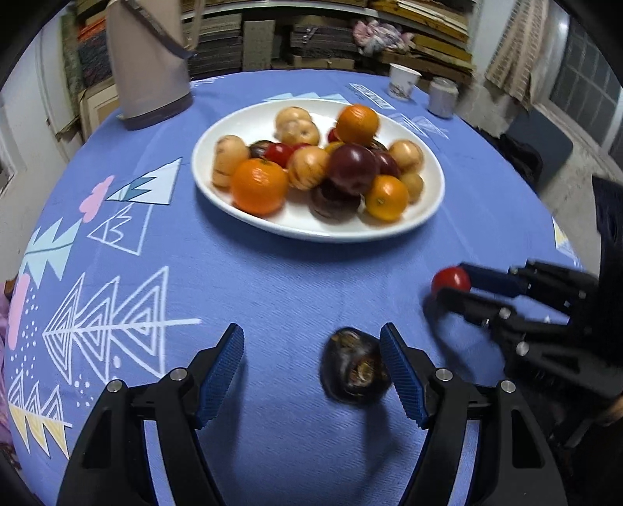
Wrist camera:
Operator: How far apart, point to point, are the surface at column 387, row 407 and the surface at column 481, row 117? Roughly is fine.
Robot: 74 inches.
Operator: Q: distance between the surface at column 345, row 432 and the surface at column 421, row 172? Roughly is fine.
Robot: 10 inches.
Operator: Can you tell how far the surface at column 387, row 407 is from the camera? Roughly is fine.
Robot: 5 inches.
Operator: Does the surface at column 349, row 331 or the surface at column 429, row 220 sit farther from the camera?
Robot: The surface at column 429, row 220.
Operator: How far away does the surface at column 345, row 258 sit from the point where this was shot? Roughly is fine.
Robot: 7 inches.
Operator: depth from camera for the surface at column 481, row 117
Roughly is fine.
Robot: 44 inches.
Operator: I'm trying to tell which is farther from the camera, the surface at column 421, row 172 or the surface at column 345, row 432.
Robot: The surface at column 421, row 172.
